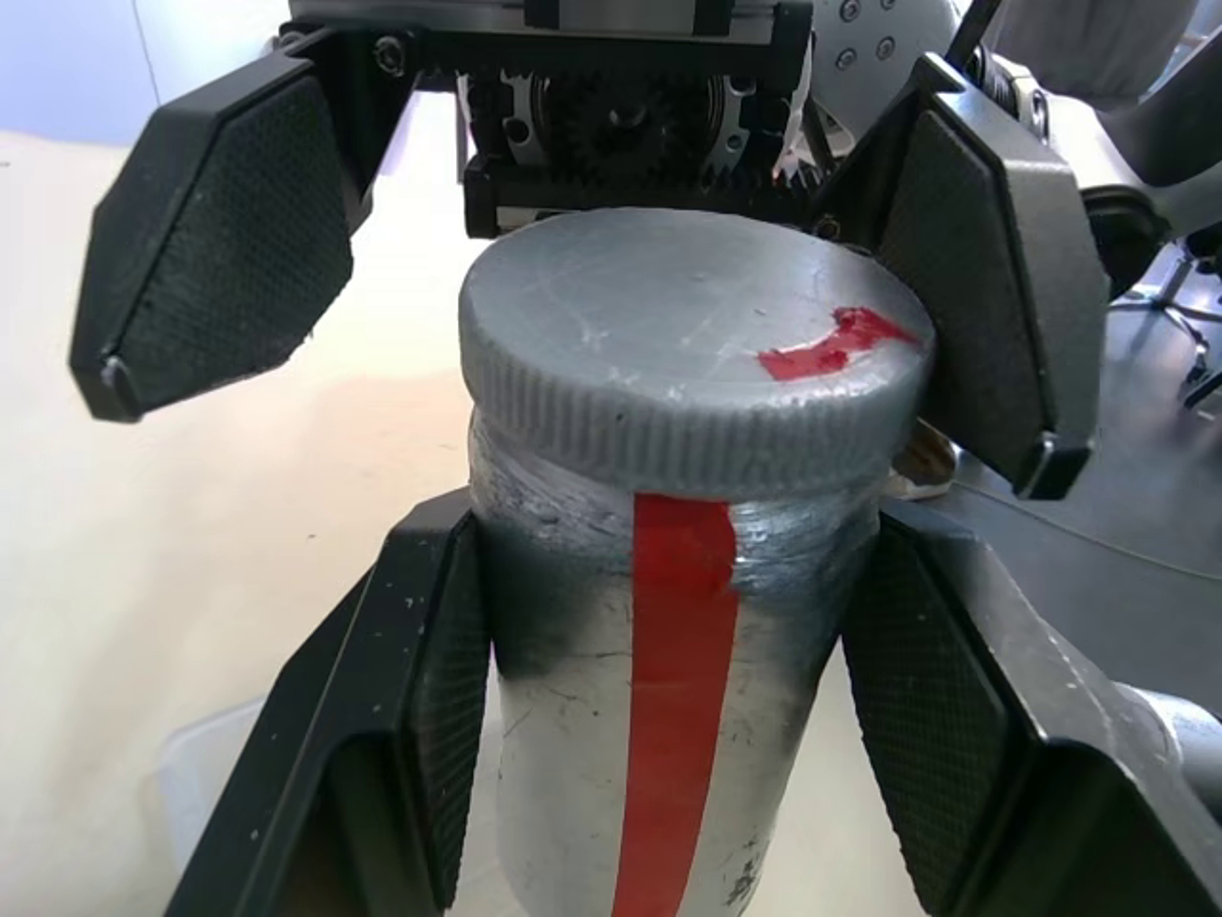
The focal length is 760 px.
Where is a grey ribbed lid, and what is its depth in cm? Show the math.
Position in the image: (631, 335)
Endpoints: (461, 327), (923, 381)
Apparent span = sqrt((923 - 461)^2 + (381 - 327)^2) = 465 px
Physical span: about 4.1 cm
Distance from the camera = focal length * physical span / apparent span = 760 * 4.1 / 465 = 6.7 cm
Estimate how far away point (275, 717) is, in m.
0.061
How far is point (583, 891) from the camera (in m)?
0.096
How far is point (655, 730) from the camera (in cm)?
7.9
